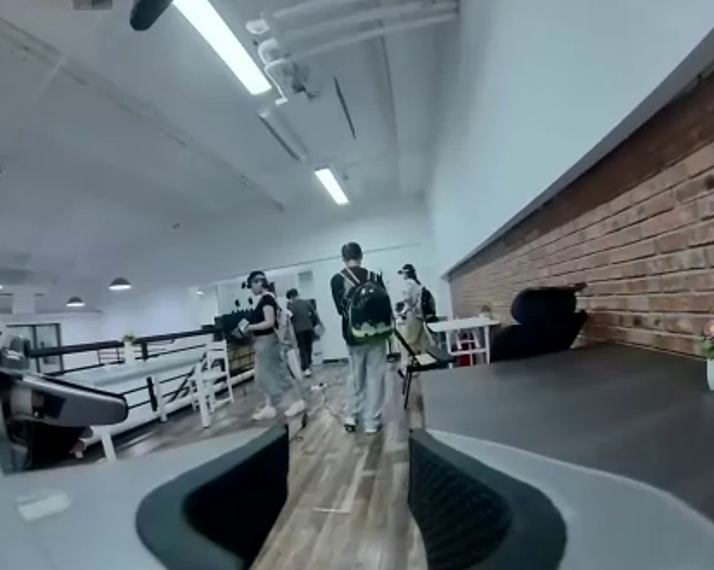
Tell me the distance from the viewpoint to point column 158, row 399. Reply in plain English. 2.28 m from the camera.
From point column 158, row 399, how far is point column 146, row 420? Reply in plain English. Around 0.27 m.
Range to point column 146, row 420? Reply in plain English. I'd say 2.13 m.
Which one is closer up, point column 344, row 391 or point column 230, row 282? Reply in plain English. Closer: point column 344, row 391
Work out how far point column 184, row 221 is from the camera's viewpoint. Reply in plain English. It's roughly 4.32 m from the lens.
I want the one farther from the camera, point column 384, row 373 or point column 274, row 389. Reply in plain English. That would be point column 274, row 389.
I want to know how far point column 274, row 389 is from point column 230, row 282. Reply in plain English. 2.81 m or so.
